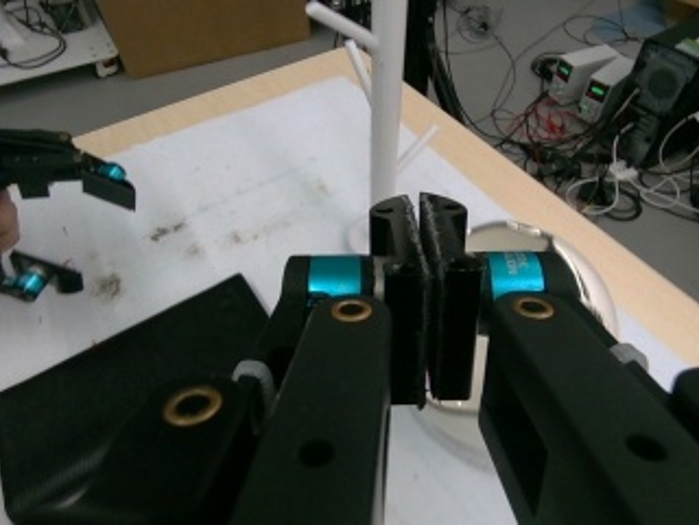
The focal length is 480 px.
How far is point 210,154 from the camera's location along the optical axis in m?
0.514

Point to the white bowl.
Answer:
(523, 248)

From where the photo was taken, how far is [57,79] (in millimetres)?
1832

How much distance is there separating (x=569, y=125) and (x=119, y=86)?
63.86 inches

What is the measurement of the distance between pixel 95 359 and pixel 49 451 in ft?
0.210

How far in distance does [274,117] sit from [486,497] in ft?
1.459

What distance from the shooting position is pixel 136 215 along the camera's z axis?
1.508 feet

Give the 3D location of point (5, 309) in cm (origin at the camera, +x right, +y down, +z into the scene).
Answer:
(-27.9, 3.8, 39.9)

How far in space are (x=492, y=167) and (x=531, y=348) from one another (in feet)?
1.566

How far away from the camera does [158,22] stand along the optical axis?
1.703 meters

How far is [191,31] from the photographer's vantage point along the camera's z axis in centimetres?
176.8

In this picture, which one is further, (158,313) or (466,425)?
(158,313)

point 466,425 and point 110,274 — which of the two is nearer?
point 466,425

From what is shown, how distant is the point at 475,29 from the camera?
79.33 inches

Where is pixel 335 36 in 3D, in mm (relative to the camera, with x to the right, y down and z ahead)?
(-57, -949, 1991)

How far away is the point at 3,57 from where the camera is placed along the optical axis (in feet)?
5.766

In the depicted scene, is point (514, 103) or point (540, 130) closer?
point (540, 130)

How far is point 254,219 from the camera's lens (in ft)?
1.482
